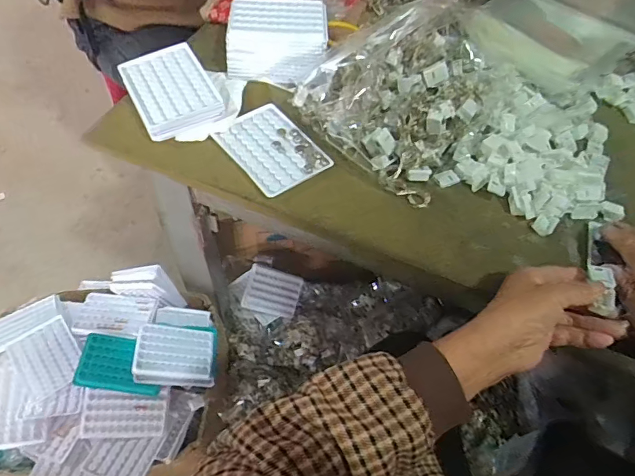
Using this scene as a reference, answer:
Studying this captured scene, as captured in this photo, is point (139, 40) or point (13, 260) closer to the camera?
point (139, 40)

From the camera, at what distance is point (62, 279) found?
119.5 cm

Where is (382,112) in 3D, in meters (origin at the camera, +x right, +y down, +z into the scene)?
(0.078, -0.149, 0.546)

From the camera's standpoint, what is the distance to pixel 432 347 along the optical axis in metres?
0.376

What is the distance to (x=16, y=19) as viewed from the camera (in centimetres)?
206.0

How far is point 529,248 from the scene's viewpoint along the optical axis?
49.7cm

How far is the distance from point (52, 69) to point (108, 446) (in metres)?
1.706

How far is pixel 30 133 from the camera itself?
160.1cm

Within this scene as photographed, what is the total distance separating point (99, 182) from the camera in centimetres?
140.3

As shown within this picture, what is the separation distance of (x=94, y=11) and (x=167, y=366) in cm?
64.2

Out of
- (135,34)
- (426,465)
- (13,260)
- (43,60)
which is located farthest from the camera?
(43,60)

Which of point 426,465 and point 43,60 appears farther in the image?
point 43,60

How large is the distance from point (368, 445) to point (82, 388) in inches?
23.58

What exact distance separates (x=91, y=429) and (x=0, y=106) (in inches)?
60.01

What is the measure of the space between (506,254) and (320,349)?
606mm

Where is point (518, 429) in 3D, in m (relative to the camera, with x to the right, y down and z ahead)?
(0.446, 0.425, 1.016)

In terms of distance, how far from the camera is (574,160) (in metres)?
0.540

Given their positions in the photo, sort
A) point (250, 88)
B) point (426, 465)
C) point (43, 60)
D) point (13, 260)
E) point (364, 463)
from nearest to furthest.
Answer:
point (364, 463)
point (426, 465)
point (250, 88)
point (13, 260)
point (43, 60)

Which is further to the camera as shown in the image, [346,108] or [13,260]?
[13,260]

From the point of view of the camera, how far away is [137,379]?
2.435 ft

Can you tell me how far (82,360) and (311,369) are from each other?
0.467 metres

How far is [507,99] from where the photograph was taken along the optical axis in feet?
1.995

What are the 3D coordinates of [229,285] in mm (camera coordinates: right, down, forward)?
(-196, 105, 1019)
